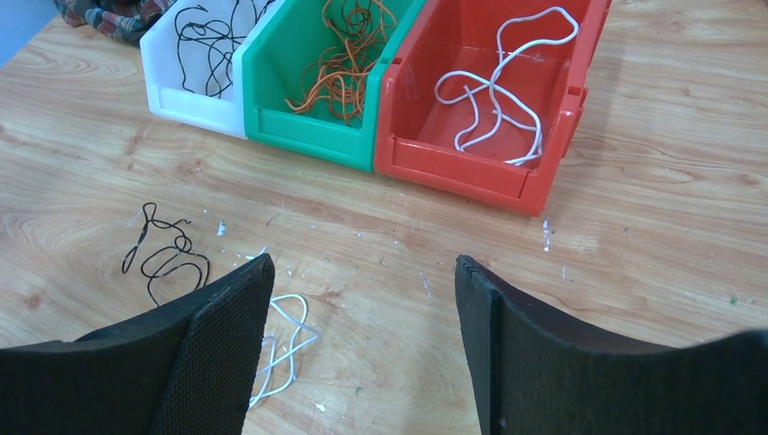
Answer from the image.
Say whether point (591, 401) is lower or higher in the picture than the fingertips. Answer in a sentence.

Point (591, 401) is lower in the picture.

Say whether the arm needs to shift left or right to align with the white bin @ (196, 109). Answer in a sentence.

With the gripper as reference, the white bin sits to the left.

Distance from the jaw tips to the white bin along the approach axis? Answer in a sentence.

The approach depth from the fingertips to the white bin is about 21.4 cm.

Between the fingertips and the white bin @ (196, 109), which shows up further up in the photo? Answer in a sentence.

The white bin @ (196, 109) is further up in the photo.

